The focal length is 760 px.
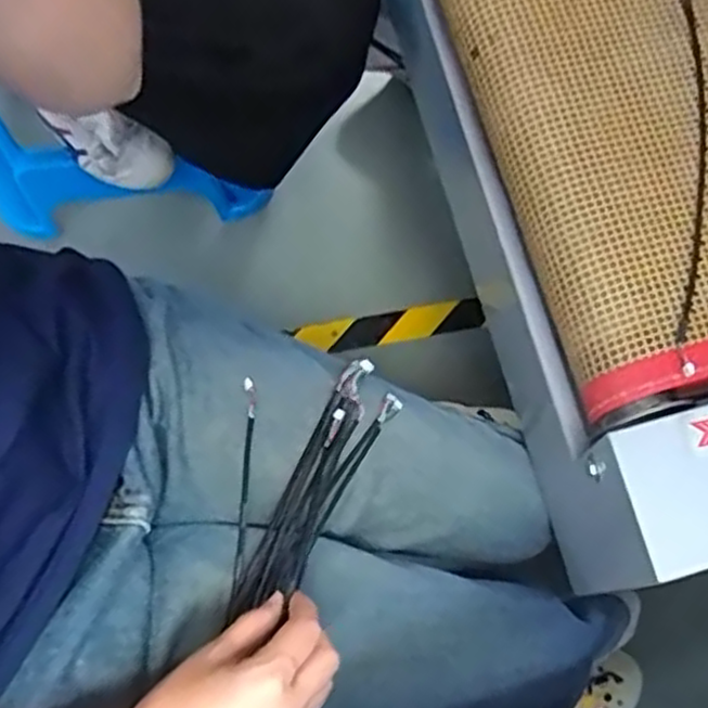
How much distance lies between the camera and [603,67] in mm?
497

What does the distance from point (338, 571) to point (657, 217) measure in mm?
302

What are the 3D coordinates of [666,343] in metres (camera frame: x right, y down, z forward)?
(0.179, -0.007, 0.421)

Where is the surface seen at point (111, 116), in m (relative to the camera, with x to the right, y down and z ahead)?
(-0.253, -0.248, 0.920)

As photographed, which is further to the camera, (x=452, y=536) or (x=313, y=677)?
(x=452, y=536)

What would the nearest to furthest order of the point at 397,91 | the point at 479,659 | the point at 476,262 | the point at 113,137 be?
the point at 479,659
the point at 476,262
the point at 113,137
the point at 397,91

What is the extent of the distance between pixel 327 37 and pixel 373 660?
0.435 meters

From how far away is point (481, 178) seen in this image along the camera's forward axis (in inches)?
21.56

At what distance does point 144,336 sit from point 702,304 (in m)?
0.336

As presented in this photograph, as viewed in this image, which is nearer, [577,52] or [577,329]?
[577,329]

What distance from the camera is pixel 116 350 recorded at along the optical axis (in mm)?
476

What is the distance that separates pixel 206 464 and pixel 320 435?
74mm

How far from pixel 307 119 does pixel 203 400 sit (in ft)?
0.914

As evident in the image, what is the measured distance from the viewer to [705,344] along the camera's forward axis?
41.7 cm

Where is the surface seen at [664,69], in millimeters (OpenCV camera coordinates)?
(198, -179, 489)

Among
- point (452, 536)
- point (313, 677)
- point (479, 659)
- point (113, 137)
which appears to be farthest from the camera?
point (113, 137)

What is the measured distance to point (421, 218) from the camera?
108.3 cm

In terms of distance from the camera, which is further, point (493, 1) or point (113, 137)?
point (113, 137)

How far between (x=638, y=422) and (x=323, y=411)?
213 mm

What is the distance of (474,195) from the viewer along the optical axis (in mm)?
571

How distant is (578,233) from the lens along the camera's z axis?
1.496 feet

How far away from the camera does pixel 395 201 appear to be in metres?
1.123

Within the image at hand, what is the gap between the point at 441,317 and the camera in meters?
1.054
